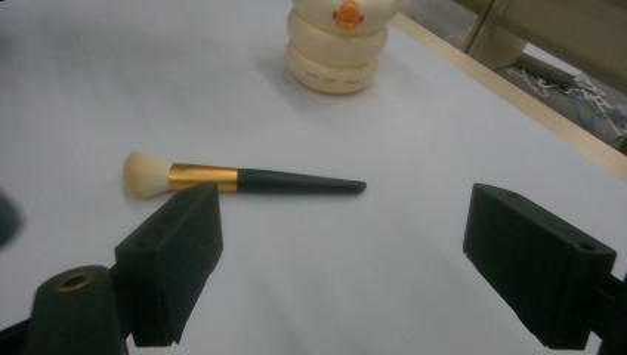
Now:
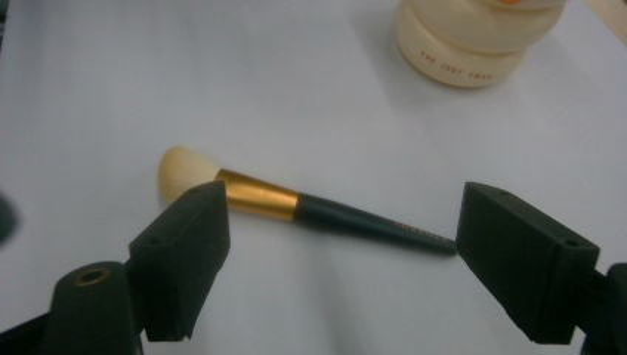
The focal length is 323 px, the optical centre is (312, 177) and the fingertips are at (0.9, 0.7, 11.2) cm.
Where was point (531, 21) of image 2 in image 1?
[370, 40]
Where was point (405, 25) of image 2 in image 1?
[292, 59]
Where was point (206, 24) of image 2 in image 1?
[138, 75]
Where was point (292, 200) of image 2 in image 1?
[233, 174]
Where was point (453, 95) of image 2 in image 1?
[337, 100]
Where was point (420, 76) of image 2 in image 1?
[311, 91]
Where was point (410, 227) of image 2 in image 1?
[329, 178]
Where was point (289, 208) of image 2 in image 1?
[232, 180]
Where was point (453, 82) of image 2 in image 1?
[334, 90]
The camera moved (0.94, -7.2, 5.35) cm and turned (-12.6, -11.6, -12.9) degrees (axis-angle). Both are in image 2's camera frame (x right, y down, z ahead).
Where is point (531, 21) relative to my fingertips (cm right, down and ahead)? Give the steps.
In image 1: (370, 40)
Lens distortion: small
With the camera's turn undone = (370, 40) rotated by (12.6, 11.6, 12.9) degrees = (499, -39)
Parallax in y = -39 - 21 = -60 px
Pixels from centre = -39 - 177 = -216 px
Depth = (focal length * move down - pixels from centre * move ahead) / parallax = (323 * (-7.2) - (-216) * 5.35) / (-60) = (-2325.6 - (-1155.6)) / (-60) = -1170 / (-60) = 19.5 cm
Right of the camera ~ 13.4 cm
Down from the camera ~ -9.5 cm
From the fingertips = (right, down, depth) - fingertips = (13.4, -9.5, 19.5) - (0.9, 0.7, 11.2) = (12.5, -10.2, 8.3) cm
Between the fingers? no
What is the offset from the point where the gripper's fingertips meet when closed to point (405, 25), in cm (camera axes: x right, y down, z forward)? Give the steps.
In image 1: (292, 59)
Lens distortion: small
With the camera's turn undone = (292, 59) rotated by (12.6, 11.6, 12.9) degrees = (398, -27)
Parallax in y = -27 - 25 = -52 px
Pixels from centre = -27 - 177 = -204 px
Depth = (focal length * move down - pixels from centre * move ahead) / parallax = (323 * (-7.2) - (-204) * 5.35) / (-52) = (-2325.6 - (-1091.4)) / (-52) = -1234.2 / (-52) = 23.7 cm
Right of the camera = (x - centre x) * depth / focal length = (405 - 312) * 23.7 / 323 = 6.8 cm
Down from the camera = (y - centre y) * depth / focal length = (25 - 177) * 23.7 / 323 = -11.2 cm
From the fingertips = (right, down, depth) - fingertips = (6.8, -11.2, 23.7) - (0.9, 0.7, 11.2) = (5.9, -11.9, 12.5) cm
Between the fingers? no
